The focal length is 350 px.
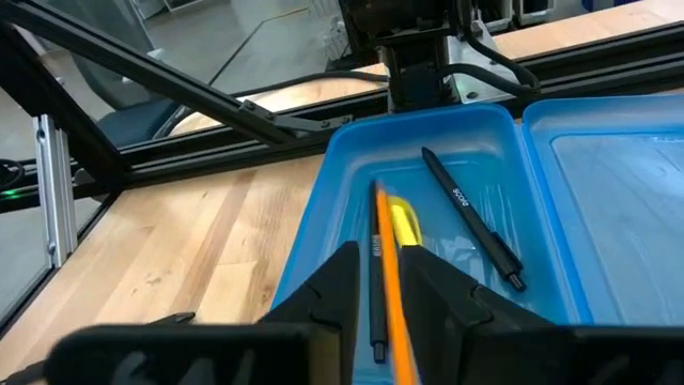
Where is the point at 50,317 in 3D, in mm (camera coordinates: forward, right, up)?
(282, -241, -101)

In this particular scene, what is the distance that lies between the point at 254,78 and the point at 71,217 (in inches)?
104.47

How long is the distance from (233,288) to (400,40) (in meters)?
0.226

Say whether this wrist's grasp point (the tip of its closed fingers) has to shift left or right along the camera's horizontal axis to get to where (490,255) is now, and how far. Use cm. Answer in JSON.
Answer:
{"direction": "right", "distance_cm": 7.4}

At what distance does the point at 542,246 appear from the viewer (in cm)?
17.7

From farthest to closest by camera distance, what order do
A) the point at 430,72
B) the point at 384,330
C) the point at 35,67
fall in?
the point at 35,67
the point at 430,72
the point at 384,330

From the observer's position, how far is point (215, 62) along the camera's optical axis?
339.3 centimetres

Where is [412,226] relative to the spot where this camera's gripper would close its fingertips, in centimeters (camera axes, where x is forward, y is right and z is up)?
(11.9, 3.4, -0.2)

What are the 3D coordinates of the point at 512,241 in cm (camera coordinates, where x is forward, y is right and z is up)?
(20.9, 10.1, -2.8)

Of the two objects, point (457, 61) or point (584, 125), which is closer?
point (584, 125)

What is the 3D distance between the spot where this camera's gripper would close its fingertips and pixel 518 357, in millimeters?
65

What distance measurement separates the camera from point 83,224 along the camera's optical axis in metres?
0.374

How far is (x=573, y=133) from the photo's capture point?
9.91 inches

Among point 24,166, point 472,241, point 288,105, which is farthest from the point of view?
point 24,166

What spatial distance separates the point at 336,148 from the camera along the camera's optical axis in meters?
0.282

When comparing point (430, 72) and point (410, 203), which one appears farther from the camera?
point (430, 72)

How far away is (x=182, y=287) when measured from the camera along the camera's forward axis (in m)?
0.265

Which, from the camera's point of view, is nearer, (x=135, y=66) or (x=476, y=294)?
(x=476, y=294)

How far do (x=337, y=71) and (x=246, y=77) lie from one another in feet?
8.628

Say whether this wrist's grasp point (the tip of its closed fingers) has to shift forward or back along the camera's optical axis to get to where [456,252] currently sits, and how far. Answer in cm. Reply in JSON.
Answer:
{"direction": "forward", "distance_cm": 10.6}

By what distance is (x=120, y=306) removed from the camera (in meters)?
0.269

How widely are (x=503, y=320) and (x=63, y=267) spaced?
1.318ft

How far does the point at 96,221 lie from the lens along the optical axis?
372 mm

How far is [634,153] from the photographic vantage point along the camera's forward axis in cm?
23.1

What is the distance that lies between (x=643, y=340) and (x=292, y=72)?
2.811 metres

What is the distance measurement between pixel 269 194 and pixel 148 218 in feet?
0.445

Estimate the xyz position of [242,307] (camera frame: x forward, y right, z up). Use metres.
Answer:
(0.235, -0.070, -0.077)
